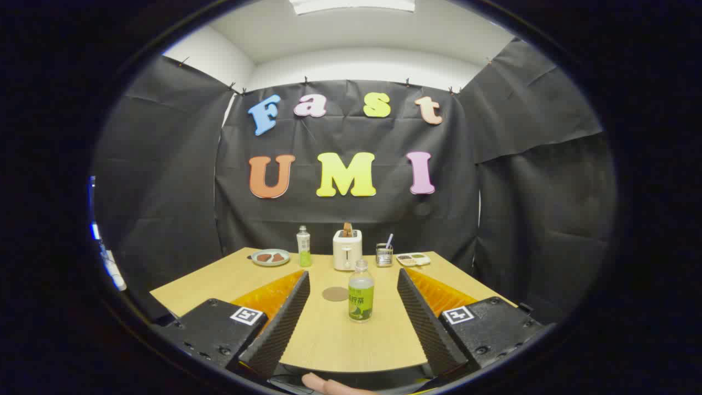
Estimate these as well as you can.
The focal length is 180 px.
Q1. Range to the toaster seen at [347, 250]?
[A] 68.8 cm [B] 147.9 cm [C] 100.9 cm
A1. A

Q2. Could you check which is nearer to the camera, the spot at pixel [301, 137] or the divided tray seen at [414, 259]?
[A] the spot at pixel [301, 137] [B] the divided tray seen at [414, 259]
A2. B

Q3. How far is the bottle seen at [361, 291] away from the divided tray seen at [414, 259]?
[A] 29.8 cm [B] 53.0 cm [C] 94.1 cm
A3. B

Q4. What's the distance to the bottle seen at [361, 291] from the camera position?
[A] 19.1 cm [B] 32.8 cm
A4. B

